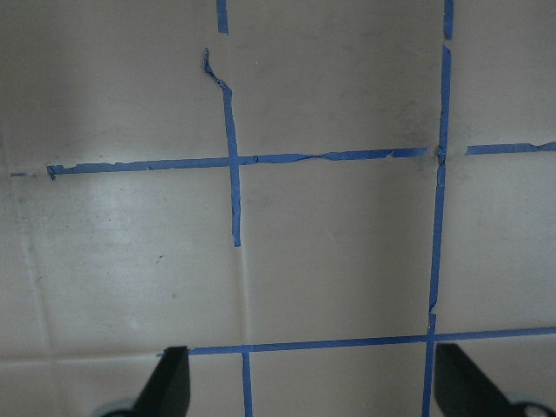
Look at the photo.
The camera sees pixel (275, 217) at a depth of 46.8 cm.
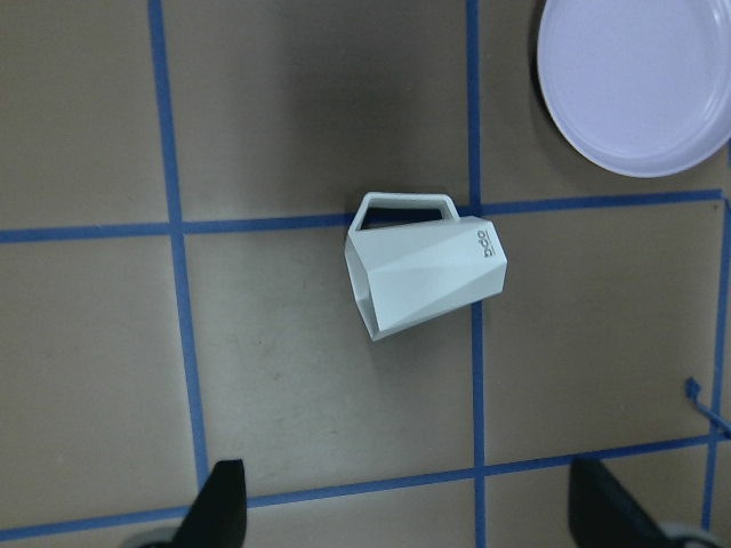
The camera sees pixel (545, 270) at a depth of 45.9 cm.
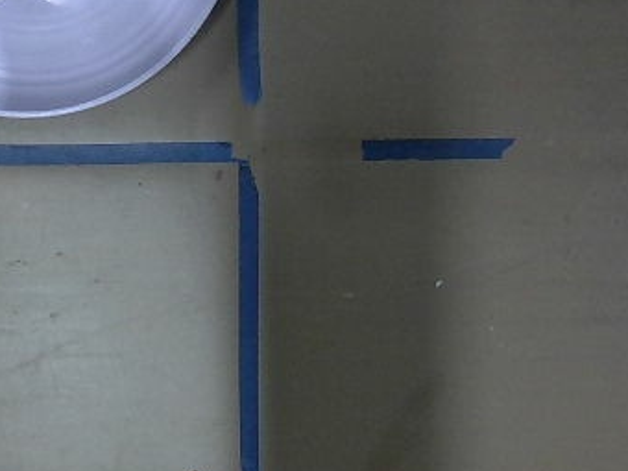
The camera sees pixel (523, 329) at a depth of 45.2 cm.
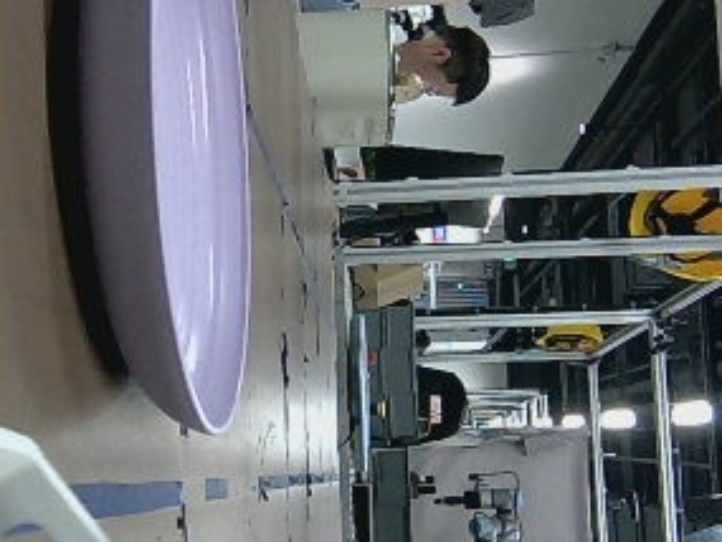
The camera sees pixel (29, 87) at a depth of 27.7 cm.
